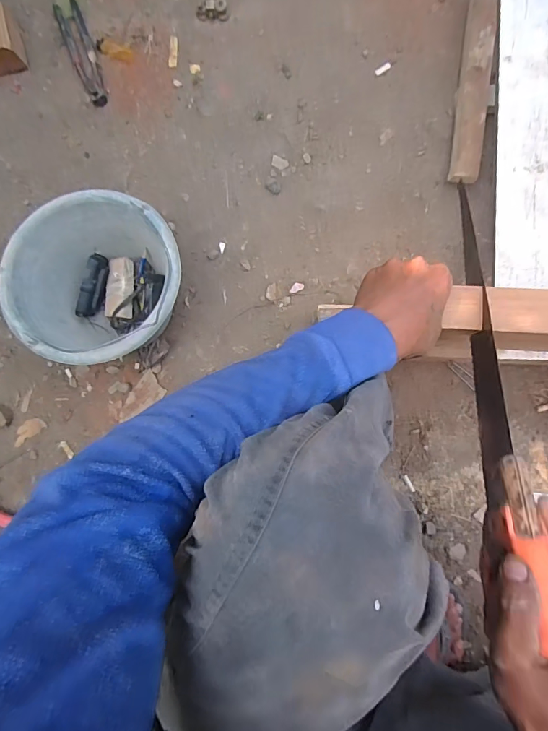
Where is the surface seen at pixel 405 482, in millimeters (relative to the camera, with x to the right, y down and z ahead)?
(218, 194, 680)

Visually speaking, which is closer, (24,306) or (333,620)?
(333,620)

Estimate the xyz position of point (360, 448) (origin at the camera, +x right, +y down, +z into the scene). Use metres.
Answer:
(0.050, 0.048, 0.235)

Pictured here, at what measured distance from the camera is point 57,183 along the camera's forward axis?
0.747 metres

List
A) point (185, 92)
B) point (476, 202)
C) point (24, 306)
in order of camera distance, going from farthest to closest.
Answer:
1. point (185, 92)
2. point (476, 202)
3. point (24, 306)

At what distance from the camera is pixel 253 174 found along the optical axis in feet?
2.353

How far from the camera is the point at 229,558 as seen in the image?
0.184m

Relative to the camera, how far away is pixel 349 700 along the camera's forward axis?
0.605 feet

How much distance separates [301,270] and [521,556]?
1.741ft

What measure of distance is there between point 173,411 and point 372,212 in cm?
57.8

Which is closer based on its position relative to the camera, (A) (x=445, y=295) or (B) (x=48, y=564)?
(B) (x=48, y=564)

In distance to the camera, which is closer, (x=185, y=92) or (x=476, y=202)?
(x=476, y=202)

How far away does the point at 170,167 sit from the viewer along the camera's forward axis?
2.382 feet

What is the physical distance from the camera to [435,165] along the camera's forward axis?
0.691 metres

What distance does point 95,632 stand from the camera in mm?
160

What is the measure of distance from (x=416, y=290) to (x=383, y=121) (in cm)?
48.5

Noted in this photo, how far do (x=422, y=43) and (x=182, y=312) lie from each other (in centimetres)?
61.9

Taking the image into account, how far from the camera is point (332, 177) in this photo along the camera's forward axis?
2.283ft

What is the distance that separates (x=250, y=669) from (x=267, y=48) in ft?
2.874

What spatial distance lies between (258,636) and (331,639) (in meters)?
0.031

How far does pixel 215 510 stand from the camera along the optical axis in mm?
206

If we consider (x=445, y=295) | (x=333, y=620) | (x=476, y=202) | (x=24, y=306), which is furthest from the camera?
(x=476, y=202)

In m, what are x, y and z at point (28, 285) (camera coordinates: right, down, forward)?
(-0.367, -0.119, 0.601)
